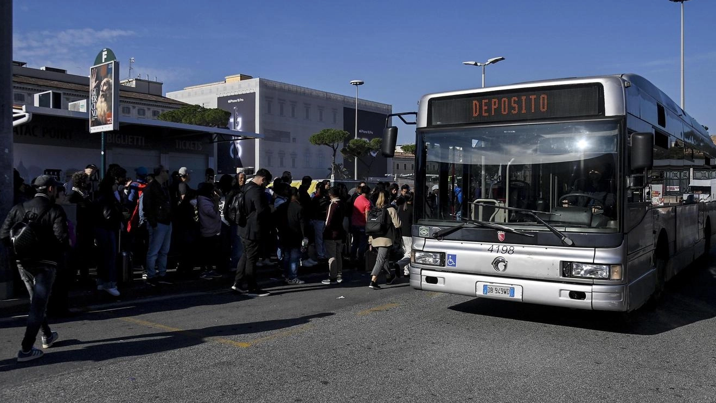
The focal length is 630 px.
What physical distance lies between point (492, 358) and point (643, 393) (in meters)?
1.34

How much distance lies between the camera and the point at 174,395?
4.62 meters

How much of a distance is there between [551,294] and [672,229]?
12.0ft

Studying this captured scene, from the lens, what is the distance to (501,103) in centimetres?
734

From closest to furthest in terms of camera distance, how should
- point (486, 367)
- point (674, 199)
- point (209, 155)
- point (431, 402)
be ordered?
1. point (431, 402)
2. point (486, 367)
3. point (674, 199)
4. point (209, 155)

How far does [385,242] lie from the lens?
33.0 feet

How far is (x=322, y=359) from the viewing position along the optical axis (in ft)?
18.7

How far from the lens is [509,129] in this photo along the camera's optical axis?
7.23m

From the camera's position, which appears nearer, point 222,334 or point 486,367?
point 486,367

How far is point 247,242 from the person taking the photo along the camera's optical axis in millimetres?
9072

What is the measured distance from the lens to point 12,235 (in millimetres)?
5518

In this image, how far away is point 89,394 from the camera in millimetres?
4612

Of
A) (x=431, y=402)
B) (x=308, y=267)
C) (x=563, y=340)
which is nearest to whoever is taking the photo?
(x=431, y=402)

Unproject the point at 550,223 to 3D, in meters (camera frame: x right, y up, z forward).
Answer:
(2.03, -0.24, 6.72)

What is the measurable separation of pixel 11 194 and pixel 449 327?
5.75m

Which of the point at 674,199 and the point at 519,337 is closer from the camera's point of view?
the point at 519,337

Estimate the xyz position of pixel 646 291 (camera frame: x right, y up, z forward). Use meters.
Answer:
(3.37, -1.06, 7.51)

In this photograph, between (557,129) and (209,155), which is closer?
(557,129)

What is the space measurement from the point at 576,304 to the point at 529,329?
82 centimetres

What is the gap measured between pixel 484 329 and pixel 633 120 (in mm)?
2801

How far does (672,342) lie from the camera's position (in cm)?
671

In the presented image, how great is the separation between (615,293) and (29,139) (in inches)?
594

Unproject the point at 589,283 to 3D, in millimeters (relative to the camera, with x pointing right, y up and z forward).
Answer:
(2355, -840, 6503)
